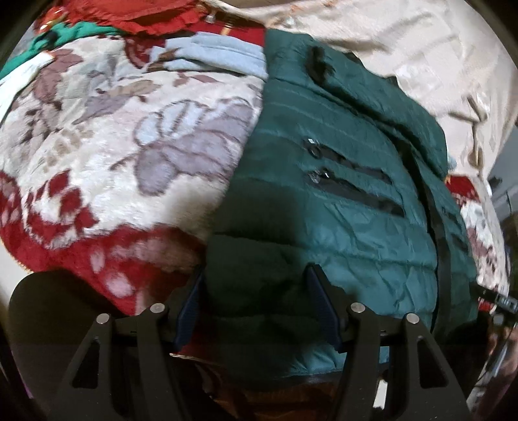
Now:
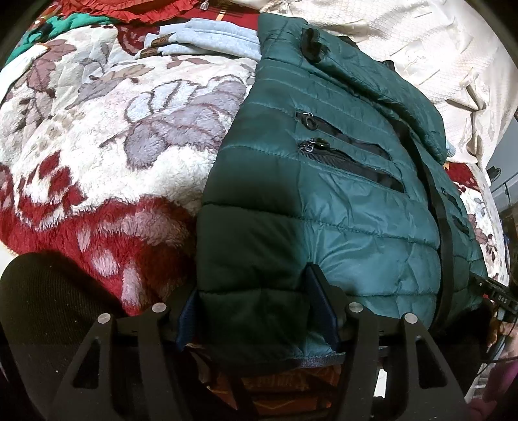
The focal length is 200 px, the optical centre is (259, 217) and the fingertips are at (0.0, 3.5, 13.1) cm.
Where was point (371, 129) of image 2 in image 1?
[374, 152]
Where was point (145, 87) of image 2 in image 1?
[154, 107]
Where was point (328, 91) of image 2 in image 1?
[333, 114]
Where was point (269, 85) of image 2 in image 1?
[277, 111]
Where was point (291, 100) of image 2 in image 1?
[299, 127]
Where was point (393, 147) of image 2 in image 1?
[395, 170]
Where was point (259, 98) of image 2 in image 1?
[267, 126]
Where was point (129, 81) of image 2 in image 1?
[137, 99]
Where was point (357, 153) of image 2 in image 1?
[360, 180]
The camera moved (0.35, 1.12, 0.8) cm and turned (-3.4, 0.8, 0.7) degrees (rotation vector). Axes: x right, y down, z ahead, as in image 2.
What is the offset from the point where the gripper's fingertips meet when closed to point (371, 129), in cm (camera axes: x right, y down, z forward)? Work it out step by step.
In image 1: (374, 152)
Lens distortion: too large to triangulate
Estimated depth ≈ 18.4 cm
Right of the camera ≈ 12.7 cm
Down from the camera ≈ -9.9 cm
Offset = (right, down, depth) - fingertips = (12.7, -9.9, 18.4) - (0.0, 3.5, 13.1) = (12.7, -13.4, 5.3) cm
Between the fingers? no
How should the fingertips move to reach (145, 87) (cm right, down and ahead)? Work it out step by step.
In image 1: (154, 107)
Lens distortion: too large to triangulate
Estimated depth ≈ 15.6 cm
Right of the camera ≈ -12.3 cm
Down from the camera ≈ -14.0 cm
Offset = (right, down, depth) - fingertips = (-12.3, -14.0, 15.6) - (0.0, 3.5, 13.1) = (-12.3, -17.5, 2.5) cm
Between the fingers? no
